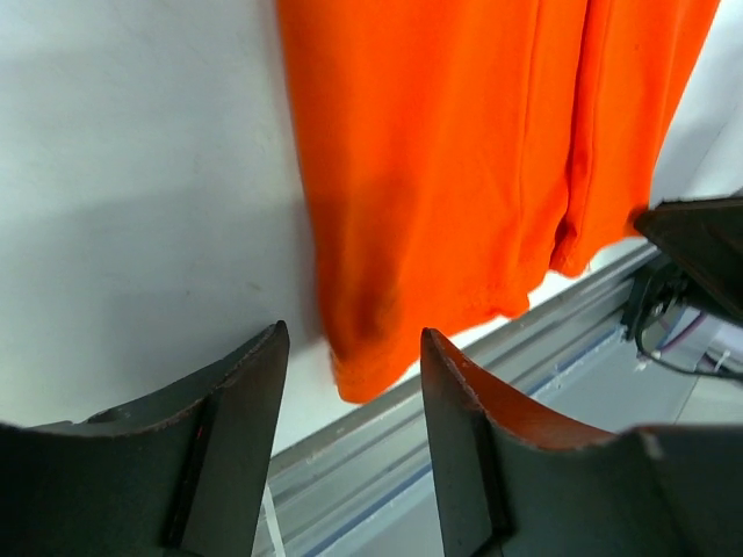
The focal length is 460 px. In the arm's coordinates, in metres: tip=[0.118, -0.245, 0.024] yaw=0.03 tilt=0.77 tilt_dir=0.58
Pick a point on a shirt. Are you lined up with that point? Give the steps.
Shirt: pixel (441, 174)
Going straight down, the gripper lands at: (333, 321)
Offset right in the picture ≈ 0.049 m
Offset up in the picture ≈ 0.043 m
Picture right, in the arm's axes = (cos(yaw), sin(yaw)) = (cos(0.03), sin(0.03)) = (1.000, 0.030)
Picture up, in the arm's axes = (-sin(yaw), cos(yaw)) = (-0.030, 1.000)
Move = offset right * picture right + offset up * picture up = 0.049 * (1.000, 0.030) + 0.043 * (-0.030, 1.000) = (0.048, 0.044) m
New position = tip + move = (0.118, -0.245) + (0.048, 0.044) = (0.166, -0.201) m
Length of the move = sqrt(0.048^2 + 0.044^2) = 0.065 m
Lined up (within 0.02 m)? 0.065 >= 0.02, so no
